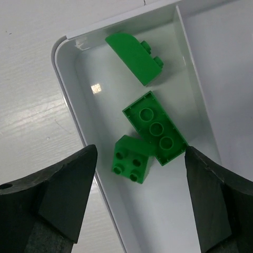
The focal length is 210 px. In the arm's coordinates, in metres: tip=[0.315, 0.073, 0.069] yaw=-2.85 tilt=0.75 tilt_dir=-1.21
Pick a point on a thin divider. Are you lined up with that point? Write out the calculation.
Thin divider: pixel (196, 85)
Spot straight below the gripper: (145, 139)
Gap right in the picture ~ 0.044 m
Gap up in the picture ~ 0.048 m
Picture right, in the arm's axes = (cos(yaw), sin(yaw)) = (cos(-2.85), sin(-2.85)) = (-0.958, -0.287)
Picture up, in the arm's axes = (-sin(yaw), cos(yaw)) = (0.287, -0.958)
Move = gap right * picture right + gap up * picture up = 0.044 * (-0.958, -0.287) + 0.048 * (0.287, -0.958) = (-0.028, -0.059) m
New position = tip + move = (0.315, 0.073) + (-0.028, -0.059) = (0.287, 0.014) m
Length of the move = sqrt((-0.028)**2 + (-0.059)**2) = 0.065 m
Lined up (within 0.02 m)? 0.065 >= 0.02, so no
